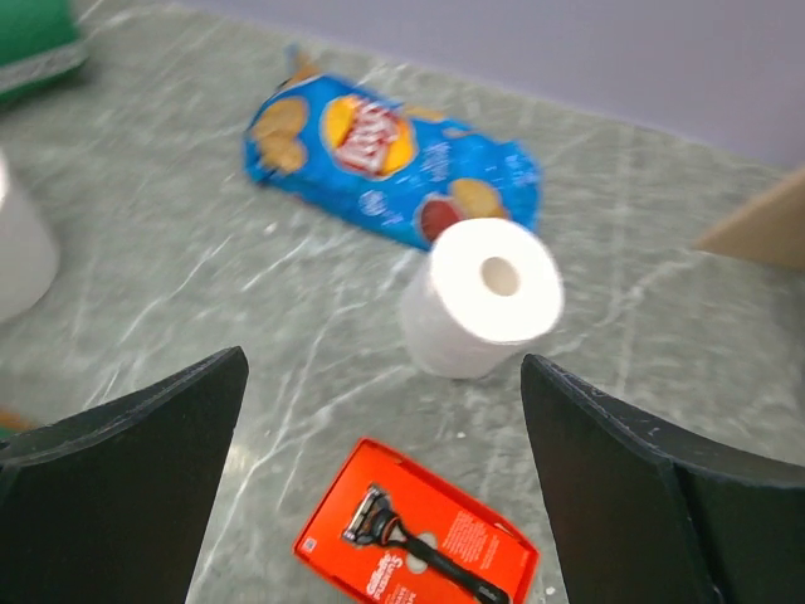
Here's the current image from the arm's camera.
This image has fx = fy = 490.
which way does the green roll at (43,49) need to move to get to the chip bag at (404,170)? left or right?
right
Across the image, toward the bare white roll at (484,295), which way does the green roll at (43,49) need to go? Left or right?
right
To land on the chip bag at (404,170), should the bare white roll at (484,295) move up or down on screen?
up
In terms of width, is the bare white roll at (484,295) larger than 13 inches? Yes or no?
No.
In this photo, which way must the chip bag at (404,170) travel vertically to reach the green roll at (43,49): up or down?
up
